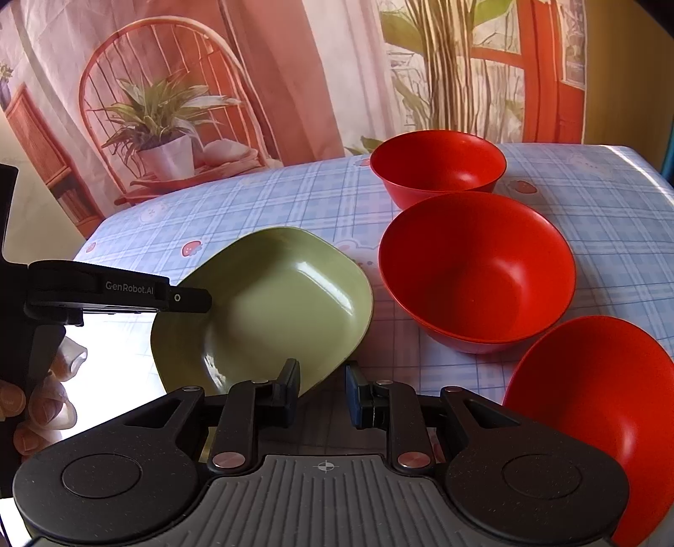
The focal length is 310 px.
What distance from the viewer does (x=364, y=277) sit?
0.189m

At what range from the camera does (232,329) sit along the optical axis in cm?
20.7

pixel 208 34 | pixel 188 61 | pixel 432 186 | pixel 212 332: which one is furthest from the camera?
pixel 188 61

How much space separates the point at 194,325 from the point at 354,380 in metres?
0.140

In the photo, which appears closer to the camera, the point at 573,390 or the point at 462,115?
the point at 573,390

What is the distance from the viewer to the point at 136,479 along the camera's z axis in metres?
0.045

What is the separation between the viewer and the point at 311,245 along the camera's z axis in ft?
0.698

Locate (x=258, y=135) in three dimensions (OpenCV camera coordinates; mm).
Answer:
(-112, -272, 485)

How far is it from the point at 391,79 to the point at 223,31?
10.30 inches

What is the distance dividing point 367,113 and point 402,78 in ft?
0.272

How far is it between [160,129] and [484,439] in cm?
63.8

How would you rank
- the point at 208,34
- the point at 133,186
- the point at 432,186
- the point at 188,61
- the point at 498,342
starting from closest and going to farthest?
1. the point at 498,342
2. the point at 432,186
3. the point at 208,34
4. the point at 188,61
5. the point at 133,186

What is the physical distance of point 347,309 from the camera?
7.61 inches

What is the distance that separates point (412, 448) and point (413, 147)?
0.953 feet

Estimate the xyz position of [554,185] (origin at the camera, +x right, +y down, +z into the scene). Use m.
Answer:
(0.246, -0.116, 0.256)

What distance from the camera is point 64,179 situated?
23.68 inches

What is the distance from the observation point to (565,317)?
6.78 inches

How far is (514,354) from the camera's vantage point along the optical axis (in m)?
0.170

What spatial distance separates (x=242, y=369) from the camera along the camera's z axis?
18.8 cm

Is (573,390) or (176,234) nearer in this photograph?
(573,390)

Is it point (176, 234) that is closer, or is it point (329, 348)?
point (329, 348)

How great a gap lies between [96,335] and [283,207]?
10.15 inches

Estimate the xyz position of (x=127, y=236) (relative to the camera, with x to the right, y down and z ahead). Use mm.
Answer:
(-300, -88, 409)
